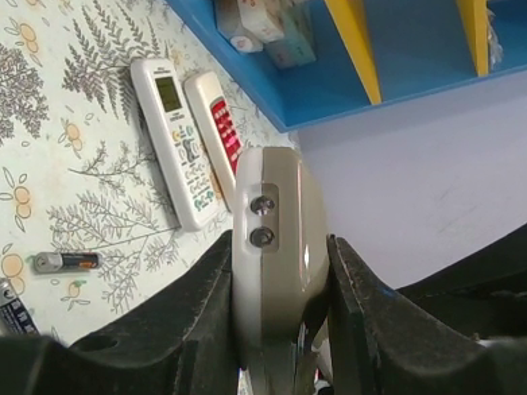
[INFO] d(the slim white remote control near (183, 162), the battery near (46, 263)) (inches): 5.8
